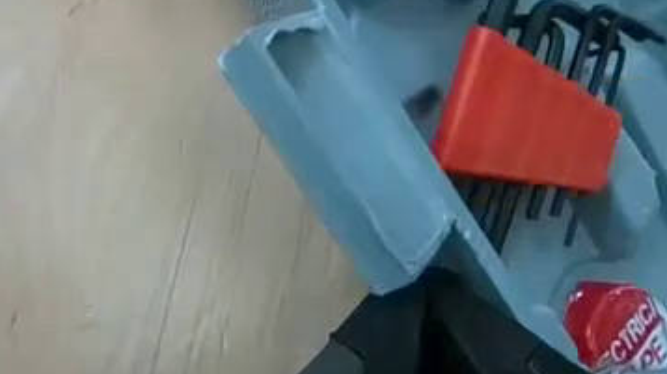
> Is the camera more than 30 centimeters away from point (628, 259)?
No
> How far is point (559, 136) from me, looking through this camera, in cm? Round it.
Its depth is about 12 centimeters.
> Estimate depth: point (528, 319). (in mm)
Roughly 99 millimeters.
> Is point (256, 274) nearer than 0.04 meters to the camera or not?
No
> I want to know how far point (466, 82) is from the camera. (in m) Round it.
Estimated at 0.10 meters.
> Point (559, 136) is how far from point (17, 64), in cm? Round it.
~10 centimeters
